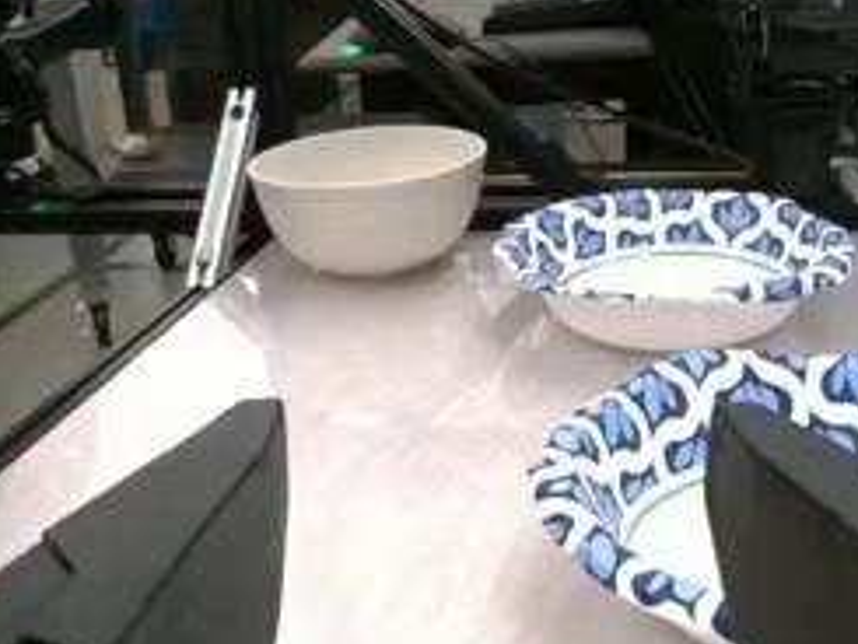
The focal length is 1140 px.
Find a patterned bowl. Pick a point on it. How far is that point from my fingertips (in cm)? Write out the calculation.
Where the fingertips would meet: at (497, 452), depth ≈ 10.9 cm
Patterned bowl: at (590, 253), depth ≈ 64.2 cm
Forward = object depth − fingertip depth = 64.2 − 10.9 = 53.3 cm
Right of the fingertips ≈ 10.4 cm
Down from the fingertips ≈ -2.1 cm
Distance = √(forward² + right² + down²) = √(53.3² + 10.4² + (-2.1)²) = 54.3 cm
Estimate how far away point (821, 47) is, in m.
0.689
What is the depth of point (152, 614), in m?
0.065
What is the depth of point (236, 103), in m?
0.866
